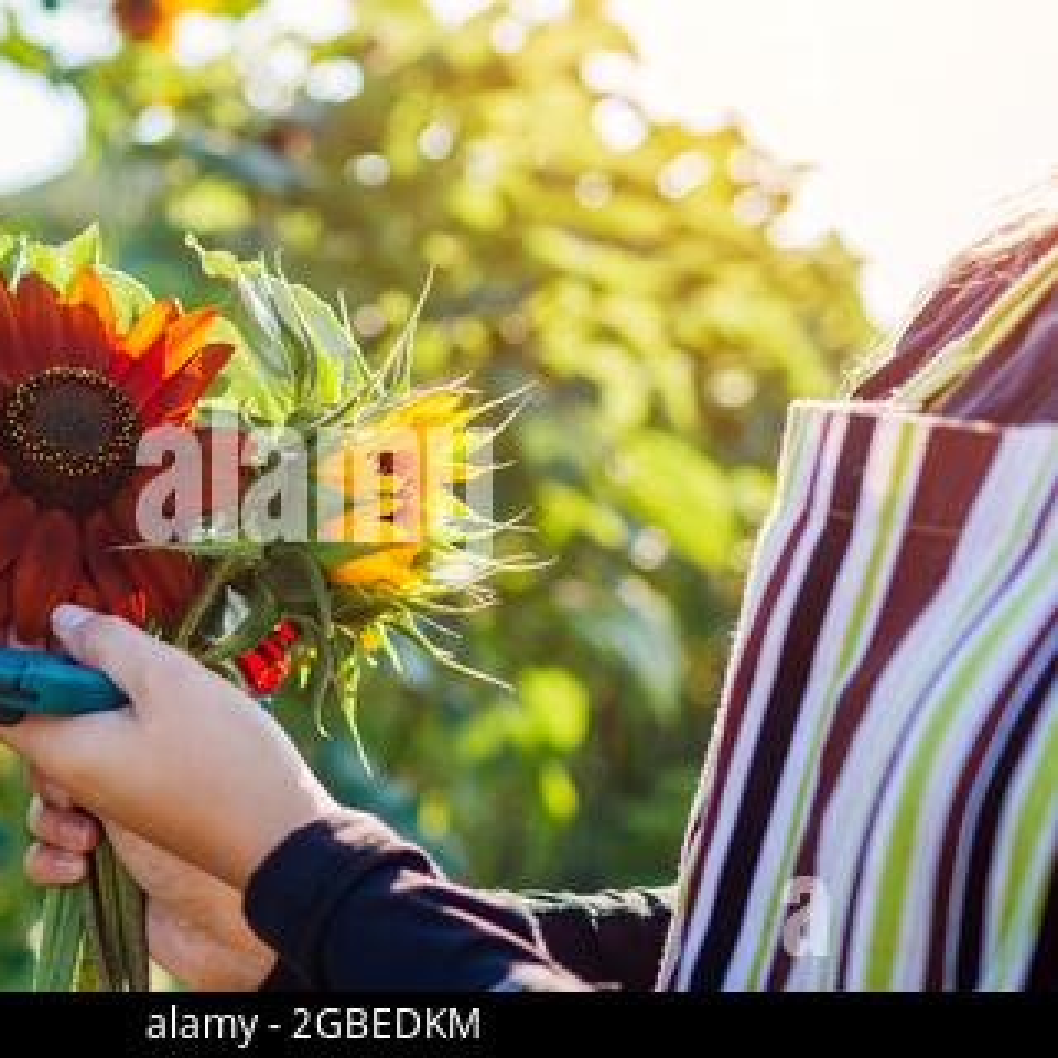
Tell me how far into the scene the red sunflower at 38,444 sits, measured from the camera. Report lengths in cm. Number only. 143.0
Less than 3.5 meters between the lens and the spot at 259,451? yep
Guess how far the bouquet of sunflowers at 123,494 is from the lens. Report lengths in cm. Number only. 144.5
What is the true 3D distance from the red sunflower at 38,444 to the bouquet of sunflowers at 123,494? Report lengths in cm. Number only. 4.0
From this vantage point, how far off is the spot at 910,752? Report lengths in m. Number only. 1.310
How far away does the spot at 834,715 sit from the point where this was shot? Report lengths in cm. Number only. 134.1
